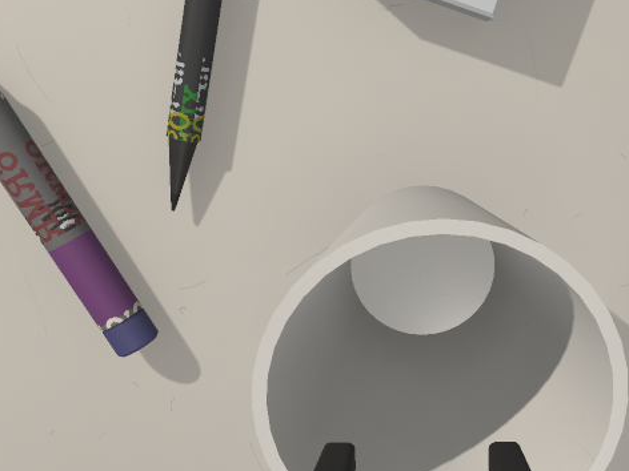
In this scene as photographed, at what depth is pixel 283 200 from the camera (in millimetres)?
238

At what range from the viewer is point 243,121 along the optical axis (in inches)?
9.17

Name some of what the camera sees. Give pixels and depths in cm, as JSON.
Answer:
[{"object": "cup", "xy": [439, 370], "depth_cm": 21.8}, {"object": "pen", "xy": [197, 41], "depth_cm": 21.8}, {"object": "marker", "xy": [47, 206], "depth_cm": 23.2}]

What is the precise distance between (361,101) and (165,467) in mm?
148

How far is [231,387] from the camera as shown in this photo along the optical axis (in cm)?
25.7

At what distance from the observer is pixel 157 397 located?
0.260m

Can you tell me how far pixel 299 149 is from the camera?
233mm

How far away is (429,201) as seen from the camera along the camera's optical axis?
172 millimetres

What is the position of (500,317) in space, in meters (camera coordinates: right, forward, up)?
(0.057, 0.217, -0.025)

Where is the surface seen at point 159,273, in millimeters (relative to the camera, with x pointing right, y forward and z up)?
(-51, 249, -13)

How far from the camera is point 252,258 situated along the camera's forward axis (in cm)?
24.4

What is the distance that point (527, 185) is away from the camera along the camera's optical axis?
22.8 cm
